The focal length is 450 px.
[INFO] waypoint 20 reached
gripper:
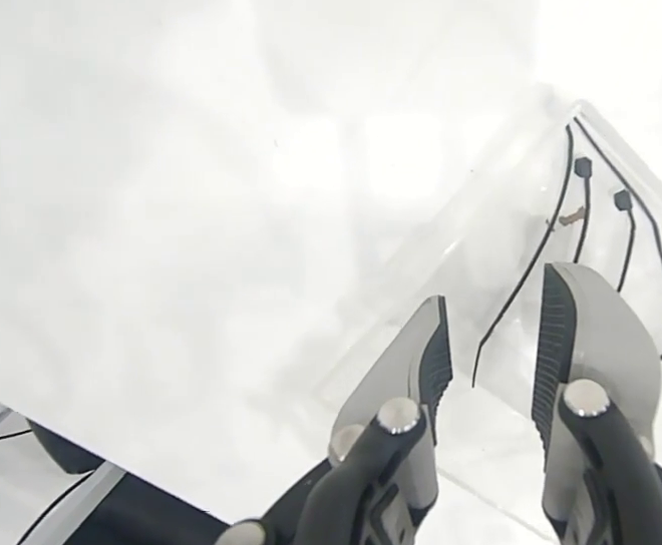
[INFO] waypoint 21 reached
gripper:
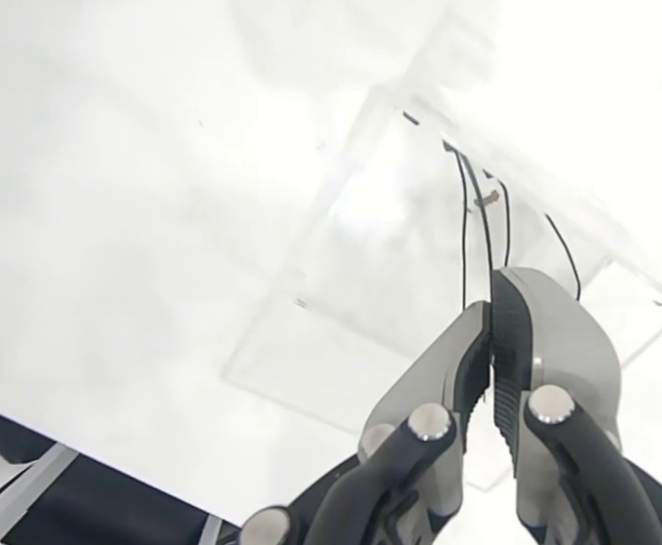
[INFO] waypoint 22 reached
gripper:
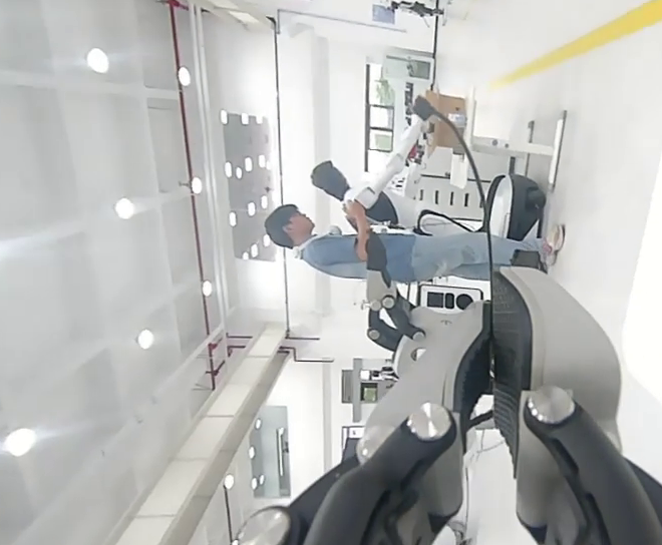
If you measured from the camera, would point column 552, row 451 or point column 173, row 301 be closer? Point column 552, row 451
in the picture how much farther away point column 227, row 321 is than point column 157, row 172 131.0 cm
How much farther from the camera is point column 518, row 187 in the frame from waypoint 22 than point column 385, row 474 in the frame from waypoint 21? 257.0 cm
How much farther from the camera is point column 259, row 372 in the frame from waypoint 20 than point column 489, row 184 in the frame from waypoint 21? 4.8 cm
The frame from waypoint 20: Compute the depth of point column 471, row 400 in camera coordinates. 15.7 cm
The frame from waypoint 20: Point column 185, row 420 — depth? 20.7 cm
